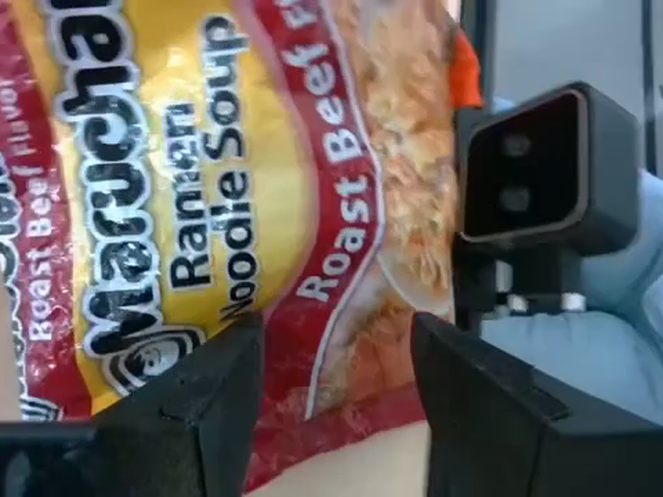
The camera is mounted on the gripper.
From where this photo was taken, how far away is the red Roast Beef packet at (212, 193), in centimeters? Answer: 8.7
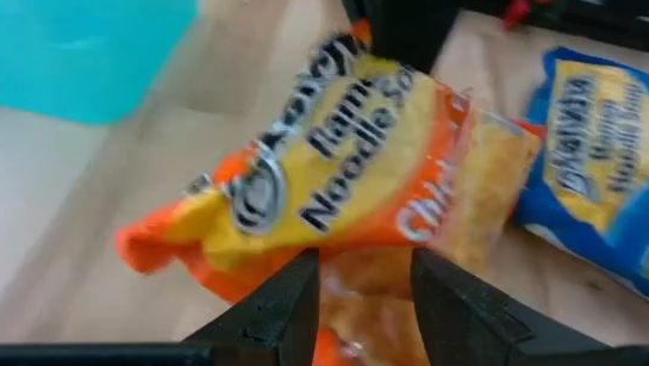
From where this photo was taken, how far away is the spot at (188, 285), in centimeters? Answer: 13.7
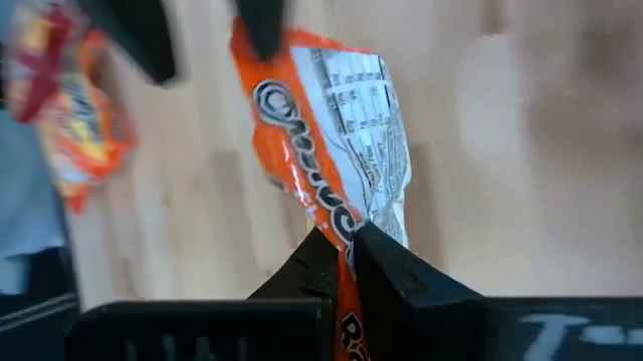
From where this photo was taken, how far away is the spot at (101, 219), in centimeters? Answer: 33.9
